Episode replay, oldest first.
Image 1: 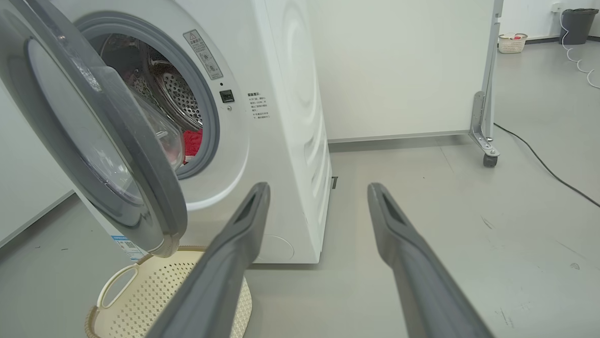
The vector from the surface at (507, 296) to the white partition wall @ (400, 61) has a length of 76.8 centimeters.
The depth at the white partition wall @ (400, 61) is 88.5 centimeters.
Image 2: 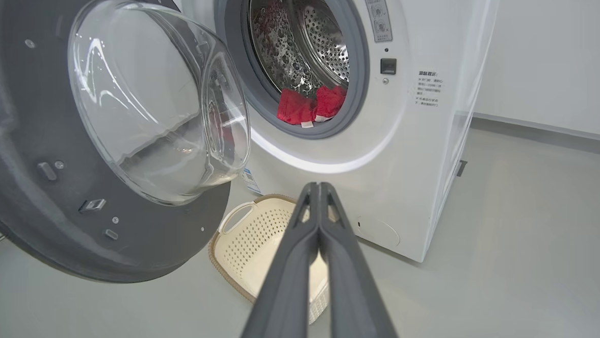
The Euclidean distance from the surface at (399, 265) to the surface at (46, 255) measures 59.5 centimeters.
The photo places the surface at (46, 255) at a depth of 19.8 centimeters.
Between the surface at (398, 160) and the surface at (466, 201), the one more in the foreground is the surface at (398, 160).
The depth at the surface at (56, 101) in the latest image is 21.1 centimeters.
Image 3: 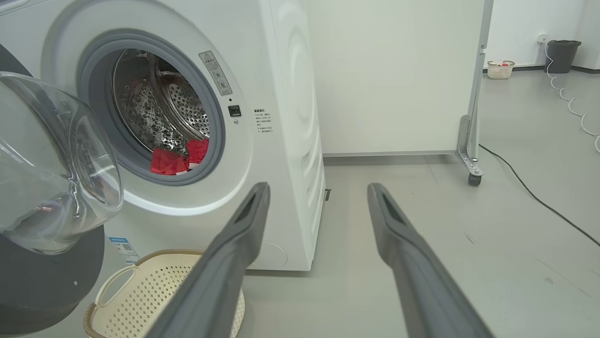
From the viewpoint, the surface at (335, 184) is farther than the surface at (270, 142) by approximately 57.9 centimeters.
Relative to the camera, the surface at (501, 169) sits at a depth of 97.5 centimeters.
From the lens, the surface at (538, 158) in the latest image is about 101.4 centimeters away.
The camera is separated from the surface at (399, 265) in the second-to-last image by 56.4 centimeters.
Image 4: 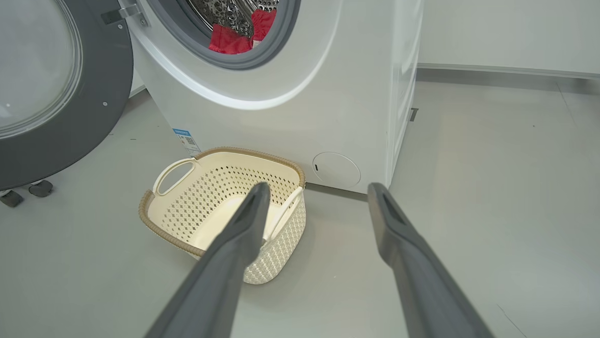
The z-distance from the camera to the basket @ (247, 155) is 55.3 centimeters.
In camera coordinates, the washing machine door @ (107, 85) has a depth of 47.9 centimeters.
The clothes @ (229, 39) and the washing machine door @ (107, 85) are 24.9 centimeters apart.
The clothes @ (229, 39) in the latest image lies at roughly 52.9 centimeters from the camera.
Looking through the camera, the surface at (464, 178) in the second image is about 73.0 centimeters away.
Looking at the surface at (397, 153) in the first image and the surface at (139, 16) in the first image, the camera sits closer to the surface at (139, 16) in the first image.
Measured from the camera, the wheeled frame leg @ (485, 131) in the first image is 90.6 centimeters away.
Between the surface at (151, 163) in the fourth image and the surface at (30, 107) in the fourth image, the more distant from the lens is the surface at (151, 163) in the fourth image.
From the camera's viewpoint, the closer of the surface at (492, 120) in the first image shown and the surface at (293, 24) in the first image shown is the surface at (293, 24) in the first image shown.
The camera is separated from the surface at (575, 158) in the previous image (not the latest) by 96.6 centimeters.
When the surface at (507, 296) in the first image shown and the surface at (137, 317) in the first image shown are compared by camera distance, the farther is the surface at (137, 317) in the first image shown.
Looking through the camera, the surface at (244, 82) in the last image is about 51.0 centimeters away.
